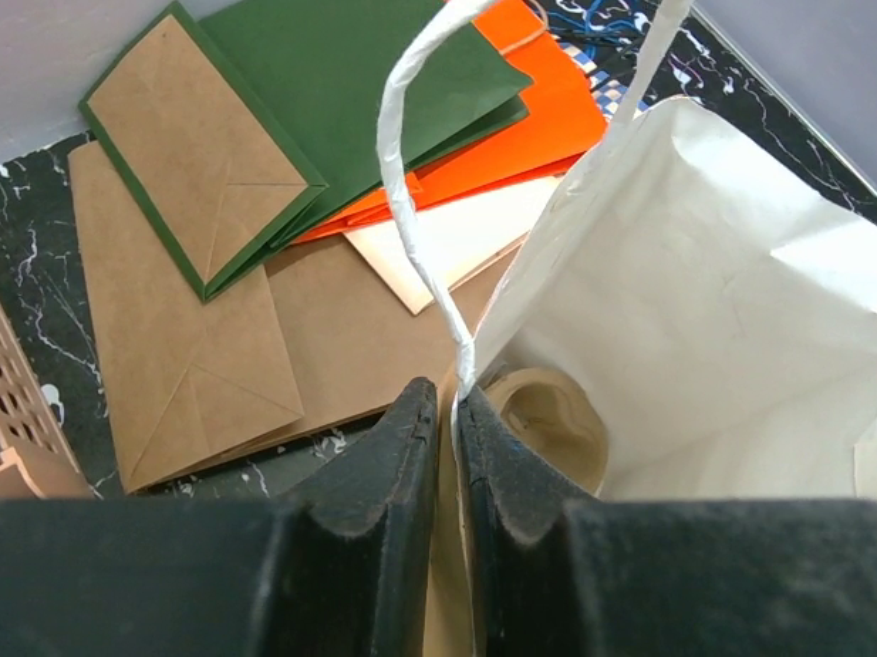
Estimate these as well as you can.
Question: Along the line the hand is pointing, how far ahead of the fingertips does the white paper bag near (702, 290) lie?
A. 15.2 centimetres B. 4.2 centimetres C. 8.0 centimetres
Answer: C

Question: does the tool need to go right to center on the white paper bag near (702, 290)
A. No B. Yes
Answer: B

